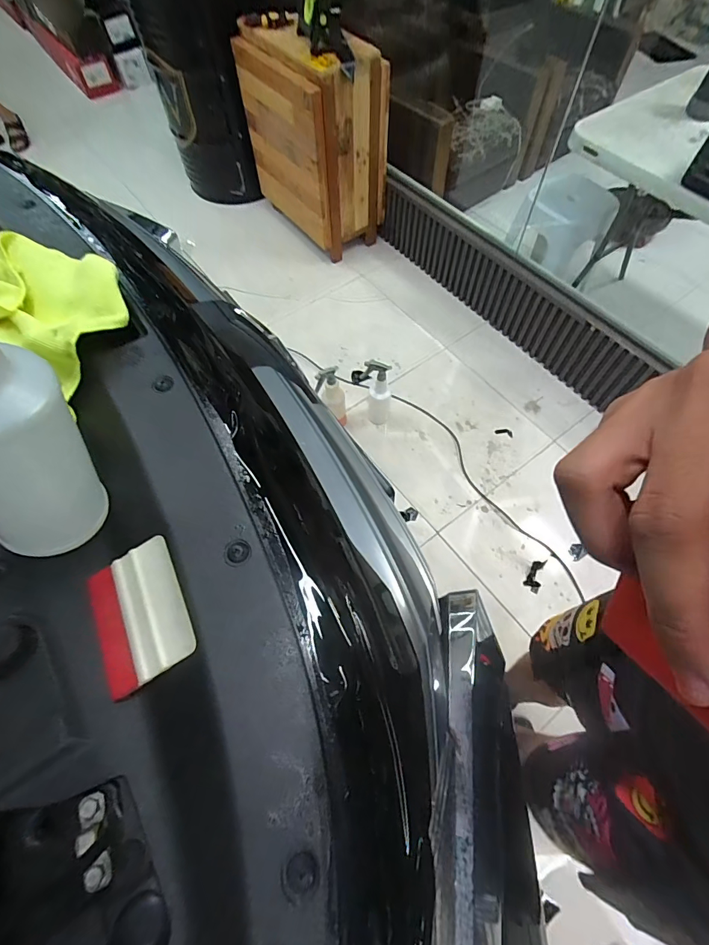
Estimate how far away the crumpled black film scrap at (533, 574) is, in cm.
135.3
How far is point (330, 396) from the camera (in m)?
1.47
